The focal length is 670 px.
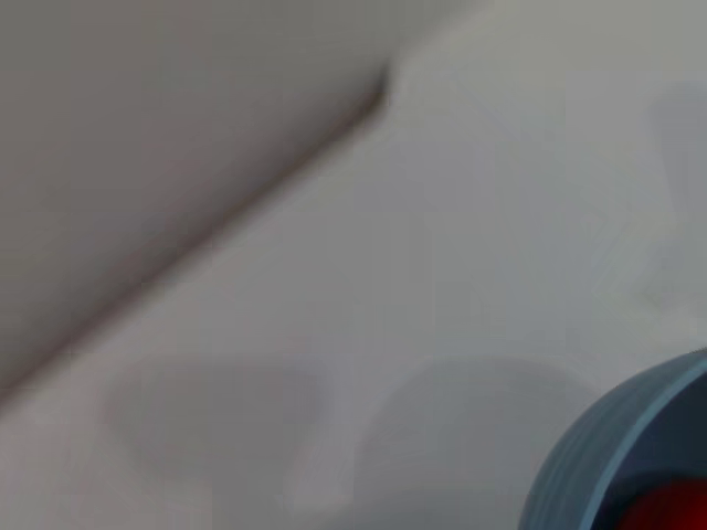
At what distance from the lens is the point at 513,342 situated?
0.336 metres

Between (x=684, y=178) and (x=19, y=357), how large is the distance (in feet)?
1.238

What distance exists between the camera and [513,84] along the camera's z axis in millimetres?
425

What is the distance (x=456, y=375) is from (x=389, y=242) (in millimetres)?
81

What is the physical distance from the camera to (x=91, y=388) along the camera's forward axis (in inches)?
12.42

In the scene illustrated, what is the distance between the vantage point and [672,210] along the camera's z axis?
38.2 cm

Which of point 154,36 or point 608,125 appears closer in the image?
point 154,36

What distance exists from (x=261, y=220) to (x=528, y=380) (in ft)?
0.529

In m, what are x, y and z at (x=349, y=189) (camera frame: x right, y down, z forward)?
(0.002, -0.044, 0.378)

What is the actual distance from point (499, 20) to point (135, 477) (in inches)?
13.99

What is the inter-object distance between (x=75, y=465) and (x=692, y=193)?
1.160 feet

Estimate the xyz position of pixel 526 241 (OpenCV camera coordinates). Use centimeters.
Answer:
(9.8, -1.5, 36.7)

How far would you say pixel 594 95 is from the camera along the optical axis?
42.4 centimetres

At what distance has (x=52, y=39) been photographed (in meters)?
0.234

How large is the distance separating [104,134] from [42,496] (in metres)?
0.157

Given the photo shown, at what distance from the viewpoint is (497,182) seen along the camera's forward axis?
1.266 ft

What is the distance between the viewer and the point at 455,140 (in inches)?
15.71

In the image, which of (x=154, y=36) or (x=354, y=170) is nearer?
(x=154, y=36)

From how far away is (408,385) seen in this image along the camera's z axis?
0.322 meters

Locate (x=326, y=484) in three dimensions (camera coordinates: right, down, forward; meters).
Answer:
(-0.009, 0.095, 0.298)
